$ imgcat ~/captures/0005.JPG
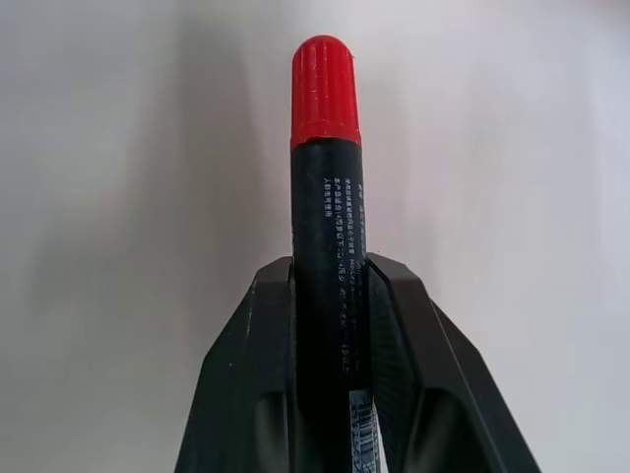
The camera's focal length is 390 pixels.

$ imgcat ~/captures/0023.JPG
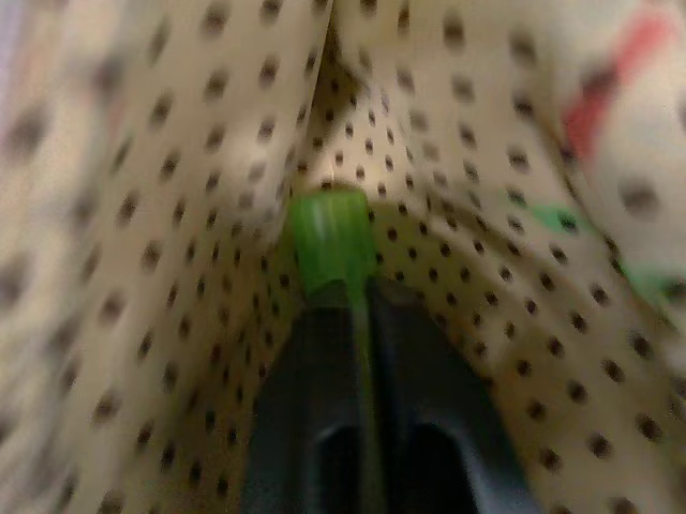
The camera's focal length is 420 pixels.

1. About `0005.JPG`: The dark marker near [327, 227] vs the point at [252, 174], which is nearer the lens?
the dark marker near [327, 227]
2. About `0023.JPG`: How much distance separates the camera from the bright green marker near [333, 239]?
about 10.3 centimetres
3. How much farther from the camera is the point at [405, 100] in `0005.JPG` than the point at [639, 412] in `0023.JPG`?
8.1 centimetres
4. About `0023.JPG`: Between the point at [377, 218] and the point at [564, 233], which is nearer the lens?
the point at [564, 233]
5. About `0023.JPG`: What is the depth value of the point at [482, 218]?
about 9.3 centimetres
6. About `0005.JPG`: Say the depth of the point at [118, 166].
about 11.5 centimetres
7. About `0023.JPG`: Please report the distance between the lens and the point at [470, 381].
about 6.6 centimetres
